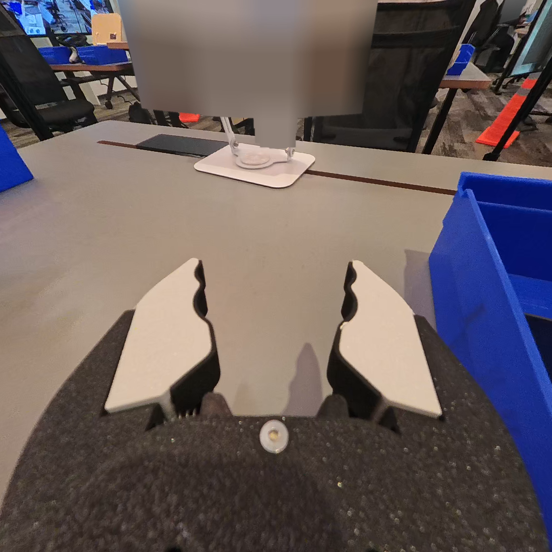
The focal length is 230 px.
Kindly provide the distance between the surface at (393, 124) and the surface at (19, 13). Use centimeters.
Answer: 440.0 cm
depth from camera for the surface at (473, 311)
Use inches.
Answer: 6.2 in
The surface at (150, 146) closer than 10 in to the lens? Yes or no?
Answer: no
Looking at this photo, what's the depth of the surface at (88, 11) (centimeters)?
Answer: 316.8 cm
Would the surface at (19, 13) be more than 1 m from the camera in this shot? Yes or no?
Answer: yes
